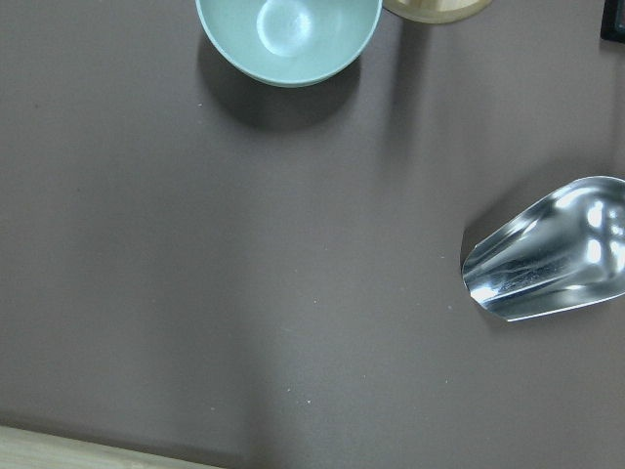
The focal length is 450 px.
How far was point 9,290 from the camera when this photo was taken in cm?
36.5

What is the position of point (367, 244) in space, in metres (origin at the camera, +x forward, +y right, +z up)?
(0.381, 0.045, -0.010)

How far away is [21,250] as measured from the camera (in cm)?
36.6

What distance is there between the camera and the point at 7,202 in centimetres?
36.5

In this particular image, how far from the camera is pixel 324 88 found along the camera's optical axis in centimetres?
38.0

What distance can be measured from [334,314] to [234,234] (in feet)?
0.349

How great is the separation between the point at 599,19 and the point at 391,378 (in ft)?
1.184

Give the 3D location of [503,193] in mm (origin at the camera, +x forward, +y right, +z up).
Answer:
(387, 163, 34)

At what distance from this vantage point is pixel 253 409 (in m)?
0.375

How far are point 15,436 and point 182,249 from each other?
0.634ft

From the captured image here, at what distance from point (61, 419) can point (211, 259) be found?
0.584 feet

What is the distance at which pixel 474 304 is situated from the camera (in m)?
0.386

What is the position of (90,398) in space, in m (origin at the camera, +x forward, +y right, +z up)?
(0.368, -0.182, -0.135)

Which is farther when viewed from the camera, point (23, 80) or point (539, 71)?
point (539, 71)

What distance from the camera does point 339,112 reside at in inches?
14.97

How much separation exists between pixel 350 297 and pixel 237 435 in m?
0.147

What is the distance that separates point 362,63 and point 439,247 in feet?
0.553

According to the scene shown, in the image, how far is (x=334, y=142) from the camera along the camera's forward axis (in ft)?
1.246

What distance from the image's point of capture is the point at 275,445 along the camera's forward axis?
0.376 metres
